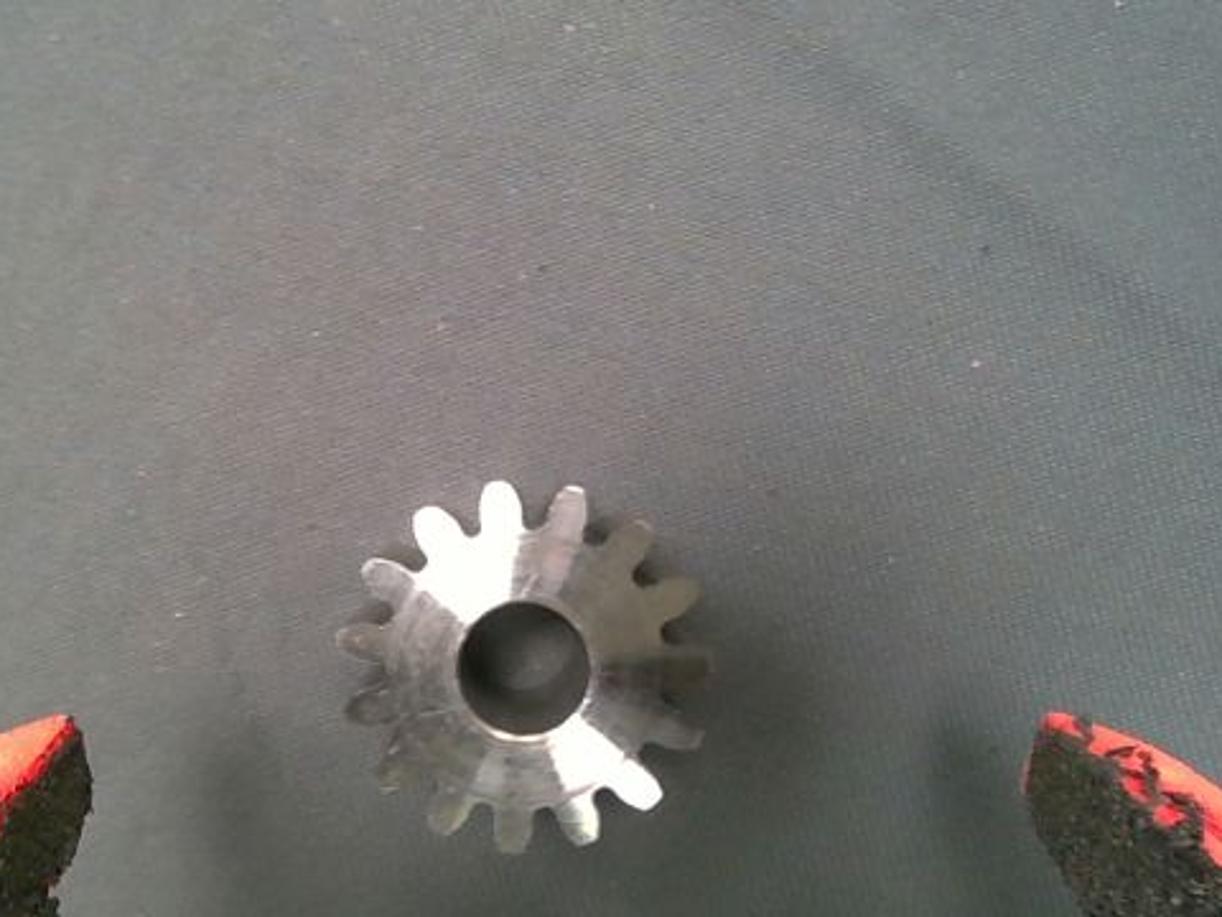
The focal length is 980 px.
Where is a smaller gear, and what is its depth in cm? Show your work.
Location: (523, 666)
Endpoints: (505, 486), (540, 808)
Size in pixels = √((540 − 505)² + (808 − 486)²) = 324 px
True size ≈ 3.7 cm
Distance = focal length × true size ÷ size in pixels = 980 × 3.7 ÷ 324 = 11.2 cm
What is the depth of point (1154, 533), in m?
0.13
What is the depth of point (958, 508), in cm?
13.2
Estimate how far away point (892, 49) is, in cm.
13.1
